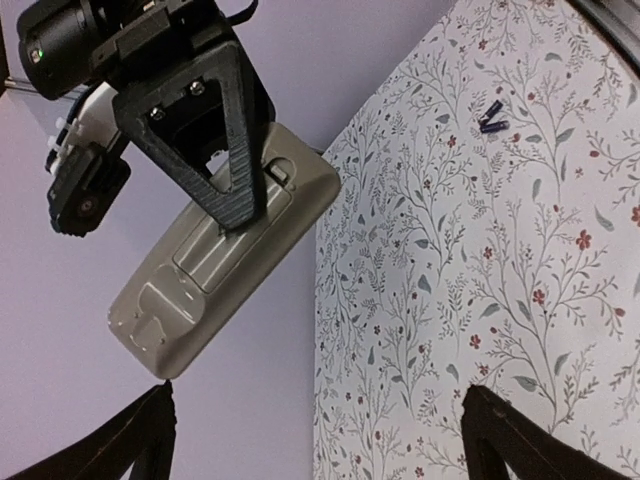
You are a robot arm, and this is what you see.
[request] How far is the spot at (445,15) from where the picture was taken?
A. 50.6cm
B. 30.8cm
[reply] A
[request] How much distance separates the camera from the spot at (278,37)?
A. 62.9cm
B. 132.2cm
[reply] A
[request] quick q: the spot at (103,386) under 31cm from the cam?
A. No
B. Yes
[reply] A
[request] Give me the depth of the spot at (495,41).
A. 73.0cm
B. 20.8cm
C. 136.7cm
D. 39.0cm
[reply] D
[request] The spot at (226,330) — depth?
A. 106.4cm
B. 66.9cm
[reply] B
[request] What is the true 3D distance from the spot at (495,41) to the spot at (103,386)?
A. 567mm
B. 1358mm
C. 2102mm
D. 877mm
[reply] D
